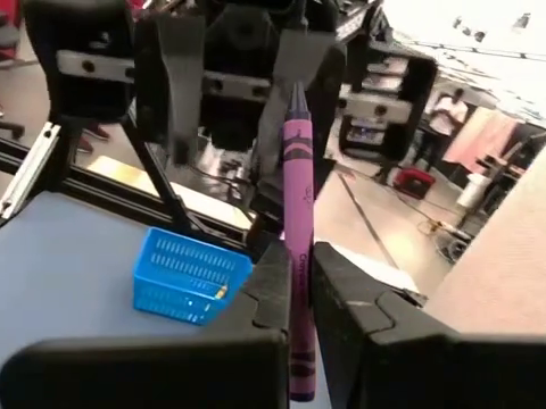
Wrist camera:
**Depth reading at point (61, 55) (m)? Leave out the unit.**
0.17

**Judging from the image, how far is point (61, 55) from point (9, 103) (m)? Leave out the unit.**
2.82

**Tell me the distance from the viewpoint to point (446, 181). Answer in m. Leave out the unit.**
4.56

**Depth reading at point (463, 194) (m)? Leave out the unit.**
4.32

